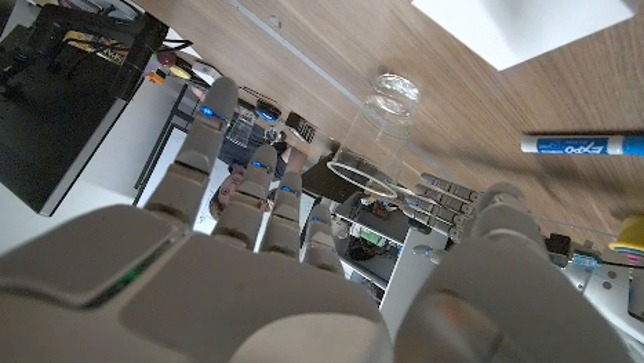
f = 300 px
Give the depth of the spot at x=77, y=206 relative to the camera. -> Around 194.4 cm.
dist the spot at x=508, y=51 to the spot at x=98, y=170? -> Around 232.9 cm.
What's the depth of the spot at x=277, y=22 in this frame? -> Around 38.3 cm.
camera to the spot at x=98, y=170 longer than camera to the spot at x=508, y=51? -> Yes.
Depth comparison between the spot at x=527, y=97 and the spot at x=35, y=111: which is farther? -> The spot at x=35, y=111.
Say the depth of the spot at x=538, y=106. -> Around 29.4 cm.
